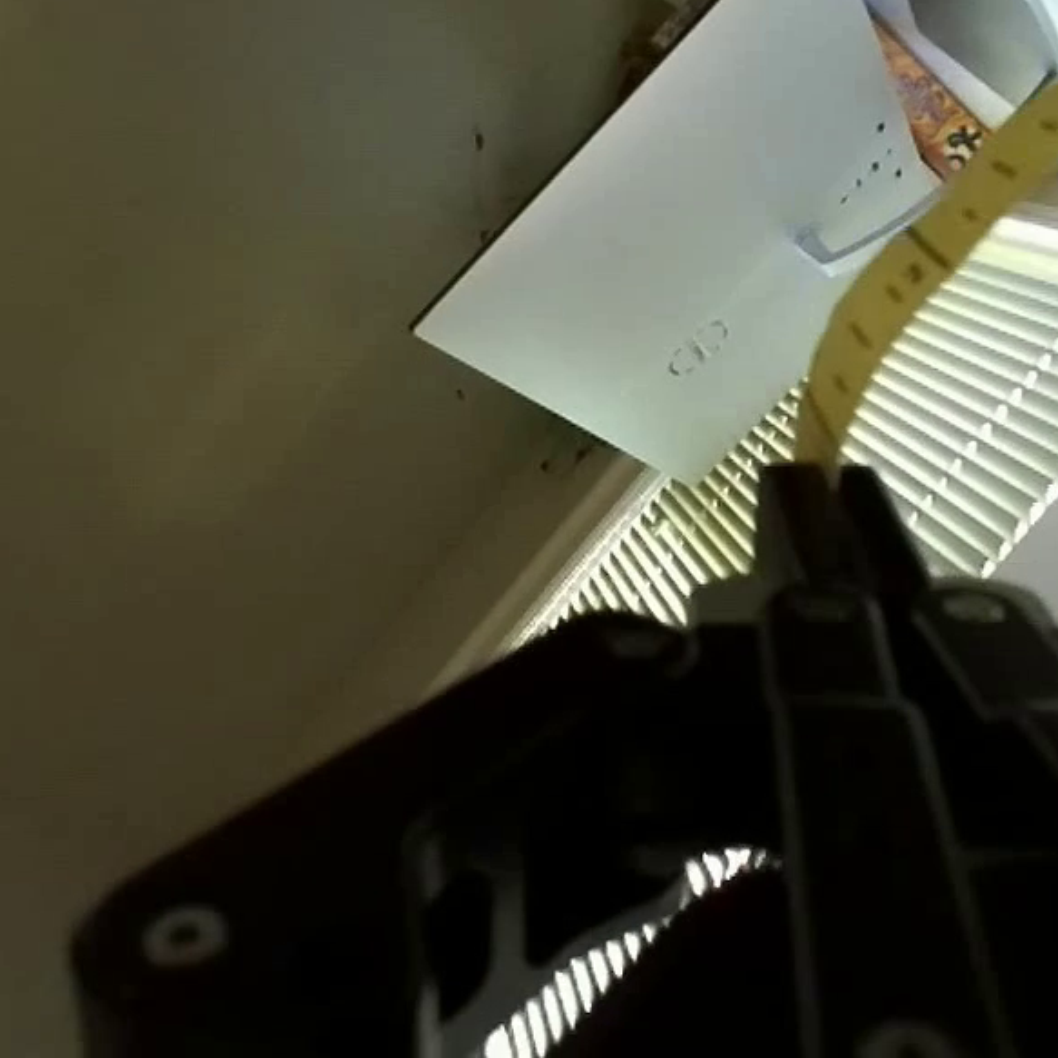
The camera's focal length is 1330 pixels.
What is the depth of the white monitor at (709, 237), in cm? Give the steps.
Physical size ≈ 34.4 cm
Endpoints: (551, 409), (880, 53)
Size in pixels = √((880 - 551)² + (409 - 53)²) = 485 px
Distance = focal length × physical size / size in pixels = 1330 × 34.4 / 485 = 94.3 cm
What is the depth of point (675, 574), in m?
1.40
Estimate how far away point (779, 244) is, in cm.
104.0
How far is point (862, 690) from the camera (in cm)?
11.0
